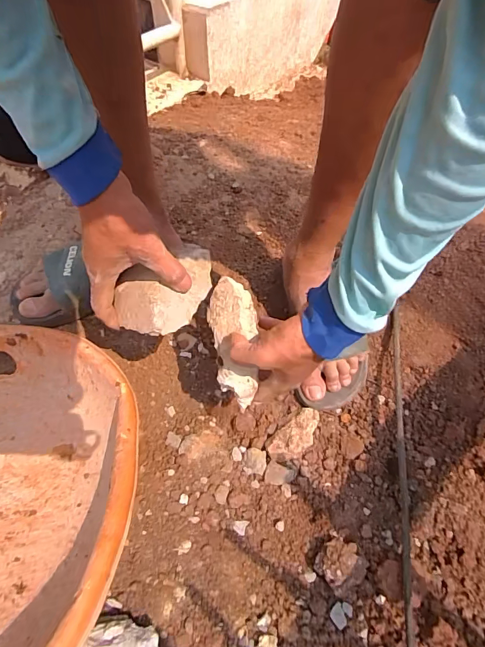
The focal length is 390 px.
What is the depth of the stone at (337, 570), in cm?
40.9
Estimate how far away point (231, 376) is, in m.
0.405
